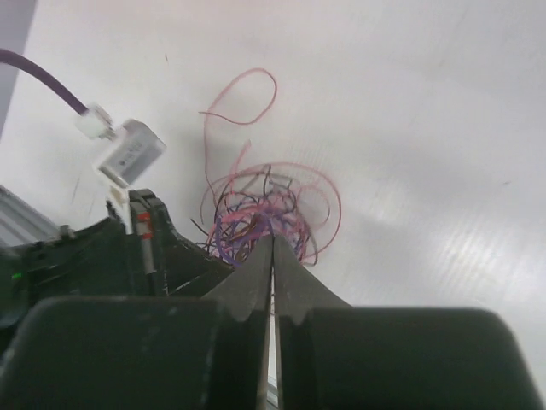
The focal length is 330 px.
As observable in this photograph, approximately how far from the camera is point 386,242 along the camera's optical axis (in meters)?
0.306

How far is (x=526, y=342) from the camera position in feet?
0.863

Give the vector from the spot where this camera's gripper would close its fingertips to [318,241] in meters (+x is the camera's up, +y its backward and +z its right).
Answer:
(-0.019, -0.181, 0.044)

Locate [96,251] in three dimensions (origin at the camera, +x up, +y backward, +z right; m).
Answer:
(-0.033, -0.228, -0.123)

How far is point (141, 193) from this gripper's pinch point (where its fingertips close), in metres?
0.157

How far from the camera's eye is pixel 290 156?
13.66 inches

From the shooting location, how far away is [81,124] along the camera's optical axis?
0.764 ft

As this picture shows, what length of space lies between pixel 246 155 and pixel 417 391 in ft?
1.139

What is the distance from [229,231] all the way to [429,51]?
0.259 meters

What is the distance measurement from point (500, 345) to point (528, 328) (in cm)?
30.6

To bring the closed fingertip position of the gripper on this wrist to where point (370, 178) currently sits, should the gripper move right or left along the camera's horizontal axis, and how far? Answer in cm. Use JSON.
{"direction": "right", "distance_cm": 9.1}

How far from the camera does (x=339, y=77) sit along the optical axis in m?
0.334

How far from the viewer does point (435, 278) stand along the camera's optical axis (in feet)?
0.950

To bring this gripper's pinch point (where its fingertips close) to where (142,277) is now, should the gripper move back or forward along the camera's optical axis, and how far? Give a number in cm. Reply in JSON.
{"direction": "forward", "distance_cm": 9.0}

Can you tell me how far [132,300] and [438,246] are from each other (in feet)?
0.989

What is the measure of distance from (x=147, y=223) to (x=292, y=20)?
265 mm

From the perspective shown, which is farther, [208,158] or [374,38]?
[208,158]

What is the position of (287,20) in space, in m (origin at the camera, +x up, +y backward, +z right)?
(0.197, -0.359, 0.014)

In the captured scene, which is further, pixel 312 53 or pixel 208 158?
pixel 208 158

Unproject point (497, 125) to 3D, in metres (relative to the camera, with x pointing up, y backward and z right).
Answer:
(0.066, -0.279, 0.187)

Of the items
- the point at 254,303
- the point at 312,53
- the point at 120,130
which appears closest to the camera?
the point at 254,303

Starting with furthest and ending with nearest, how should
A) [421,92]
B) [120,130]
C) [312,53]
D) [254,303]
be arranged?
[312,53], [421,92], [120,130], [254,303]

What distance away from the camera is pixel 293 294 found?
0.082 m

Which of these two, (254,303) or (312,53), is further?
(312,53)

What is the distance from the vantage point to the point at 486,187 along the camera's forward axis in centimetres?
27.9

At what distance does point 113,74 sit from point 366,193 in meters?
0.370

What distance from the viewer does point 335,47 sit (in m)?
0.337
